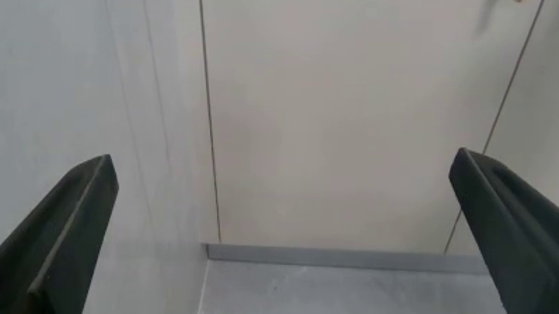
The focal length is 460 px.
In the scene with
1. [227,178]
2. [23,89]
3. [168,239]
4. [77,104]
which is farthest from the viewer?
[227,178]

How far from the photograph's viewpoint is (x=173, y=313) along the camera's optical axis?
0.592 meters

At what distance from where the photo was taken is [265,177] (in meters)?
0.719

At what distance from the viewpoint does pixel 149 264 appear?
0.473 metres

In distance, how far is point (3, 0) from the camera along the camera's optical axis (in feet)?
0.683

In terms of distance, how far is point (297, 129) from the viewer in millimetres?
663

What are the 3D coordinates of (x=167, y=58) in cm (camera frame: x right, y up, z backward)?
(-12.5, 10.9, -50.6)

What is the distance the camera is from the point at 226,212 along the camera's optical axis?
770 millimetres

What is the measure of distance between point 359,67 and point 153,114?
0.923ft

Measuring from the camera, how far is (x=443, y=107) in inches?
25.12

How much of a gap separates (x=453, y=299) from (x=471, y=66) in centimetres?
48.0

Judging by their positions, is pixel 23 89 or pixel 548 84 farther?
pixel 548 84

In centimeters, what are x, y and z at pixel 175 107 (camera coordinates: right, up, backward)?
(-12.6, 6.0, -55.2)

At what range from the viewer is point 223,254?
900 mm

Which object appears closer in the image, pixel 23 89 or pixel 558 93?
pixel 23 89

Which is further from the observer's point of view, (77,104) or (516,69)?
(516,69)

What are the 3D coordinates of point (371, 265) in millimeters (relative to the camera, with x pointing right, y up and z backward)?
(185, -218, -914)

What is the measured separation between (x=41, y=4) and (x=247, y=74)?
0.383 metres

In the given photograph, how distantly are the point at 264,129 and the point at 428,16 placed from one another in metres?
0.257

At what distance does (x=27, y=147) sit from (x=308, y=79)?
431 mm

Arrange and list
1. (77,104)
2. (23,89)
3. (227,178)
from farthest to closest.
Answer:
(227,178)
(77,104)
(23,89)

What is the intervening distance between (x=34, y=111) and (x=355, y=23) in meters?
0.420

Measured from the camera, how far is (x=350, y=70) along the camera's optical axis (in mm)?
607
